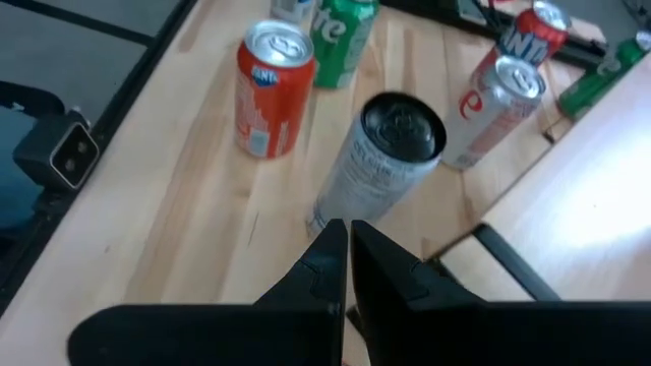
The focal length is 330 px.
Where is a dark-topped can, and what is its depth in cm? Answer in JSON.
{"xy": [394, 142], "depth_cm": 18.7}
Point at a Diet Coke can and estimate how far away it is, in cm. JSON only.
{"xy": [500, 98], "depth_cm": 30.9}
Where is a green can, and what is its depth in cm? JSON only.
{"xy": [344, 16], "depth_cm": 32.9}
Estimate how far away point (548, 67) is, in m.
0.58
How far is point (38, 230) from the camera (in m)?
0.26
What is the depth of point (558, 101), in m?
0.52
